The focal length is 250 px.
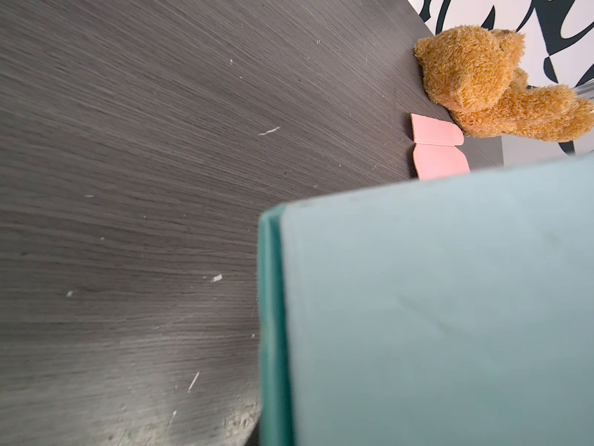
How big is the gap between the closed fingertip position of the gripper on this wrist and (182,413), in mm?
106

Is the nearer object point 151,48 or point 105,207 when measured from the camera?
point 105,207

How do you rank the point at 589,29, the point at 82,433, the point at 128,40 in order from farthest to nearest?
the point at 589,29 → the point at 128,40 → the point at 82,433

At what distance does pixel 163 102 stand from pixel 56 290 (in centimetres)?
11.4

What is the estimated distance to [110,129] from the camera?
0.145m

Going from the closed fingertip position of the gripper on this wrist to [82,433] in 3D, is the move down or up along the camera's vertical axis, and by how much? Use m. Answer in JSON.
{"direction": "down", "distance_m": 0.047}

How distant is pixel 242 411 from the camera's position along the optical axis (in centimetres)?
17.3

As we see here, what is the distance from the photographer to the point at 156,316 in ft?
0.490

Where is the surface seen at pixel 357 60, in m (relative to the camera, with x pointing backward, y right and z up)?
(-0.291, 0.073, 0.183)

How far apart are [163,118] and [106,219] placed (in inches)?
2.65

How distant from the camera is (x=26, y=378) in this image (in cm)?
11.9

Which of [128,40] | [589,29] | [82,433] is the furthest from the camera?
[589,29]

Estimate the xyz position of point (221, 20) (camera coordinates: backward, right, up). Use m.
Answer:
(-0.191, -0.059, 0.149)

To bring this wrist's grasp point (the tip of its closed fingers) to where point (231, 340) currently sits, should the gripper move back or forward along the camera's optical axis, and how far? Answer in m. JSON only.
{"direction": "forward", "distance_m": 0.077}

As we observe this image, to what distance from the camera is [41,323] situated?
123 millimetres

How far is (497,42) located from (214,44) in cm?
37.8

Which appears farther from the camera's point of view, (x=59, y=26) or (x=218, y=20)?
(x=218, y=20)

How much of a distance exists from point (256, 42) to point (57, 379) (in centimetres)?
24.3

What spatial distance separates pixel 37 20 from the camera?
131 millimetres

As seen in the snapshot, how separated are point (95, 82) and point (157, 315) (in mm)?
129

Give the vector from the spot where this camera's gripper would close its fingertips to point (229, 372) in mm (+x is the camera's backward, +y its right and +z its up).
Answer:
(-74, -47, -45)

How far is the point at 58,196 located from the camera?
130 millimetres

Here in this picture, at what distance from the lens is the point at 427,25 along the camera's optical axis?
1.418 feet

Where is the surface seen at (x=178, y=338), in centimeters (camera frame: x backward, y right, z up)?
(-15.5, -7.0, -6.4)

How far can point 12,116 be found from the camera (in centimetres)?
12.3

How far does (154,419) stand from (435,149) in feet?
1.422

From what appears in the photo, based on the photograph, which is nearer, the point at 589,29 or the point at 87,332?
the point at 87,332
